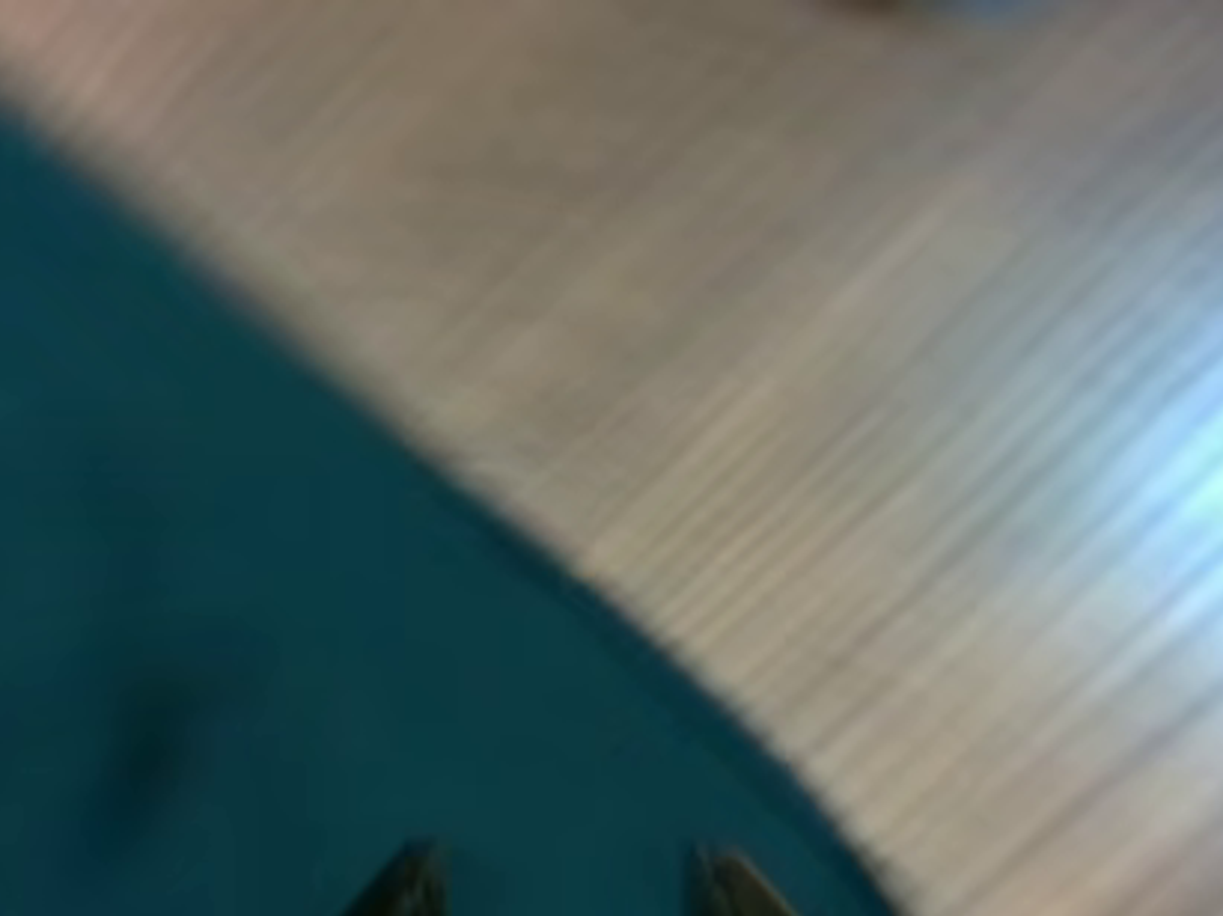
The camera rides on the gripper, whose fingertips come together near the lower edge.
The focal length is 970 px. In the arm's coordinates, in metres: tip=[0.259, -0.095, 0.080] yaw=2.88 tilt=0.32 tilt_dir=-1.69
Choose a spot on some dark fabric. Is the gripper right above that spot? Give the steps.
Dark fabric: pixel (102, 649)
Where the gripper would land: (609, 659)
Offset right in the image ≈ -0.100 m
Offset up in the image ≈ -0.001 m
Image right, in the arm's axes = (cos(yaw), sin(yaw)) = (cos(2.88), sin(2.88)) = (-0.966, 0.259)
Image up, in the arm's axes = (-sin(yaw), cos(yaw)) = (-0.259, -0.966)
Move = offset right × image right + offset up × image up = -0.100 × (-0.966, 0.259) + (-0.001) × (-0.259, -0.966) = (0.097, -0.025) m
Goal = tip + move = (0.259, -0.095) + (0.097, -0.025) = (0.356, -0.120) m
Length of the move = √(0.097² + (-0.025)²) = 0.100 m
Lined up (within 0.02 m)? 0.100 ≥ 0.02, so no
